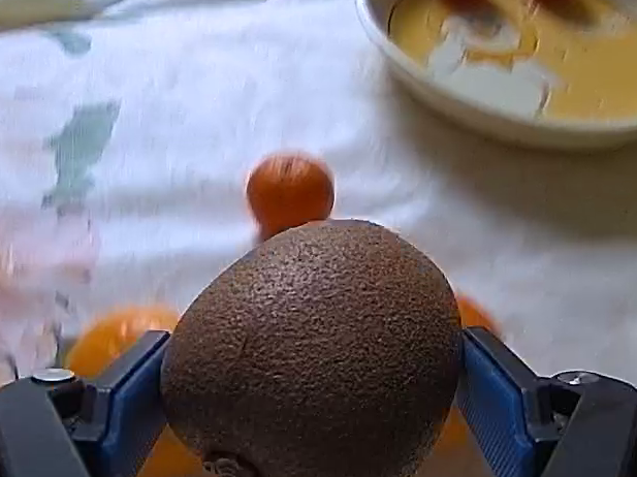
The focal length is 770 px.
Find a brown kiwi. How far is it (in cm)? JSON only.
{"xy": [315, 371], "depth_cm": 11.9}
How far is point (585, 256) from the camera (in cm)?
31.6
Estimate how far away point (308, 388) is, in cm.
11.8
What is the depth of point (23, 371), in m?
0.269
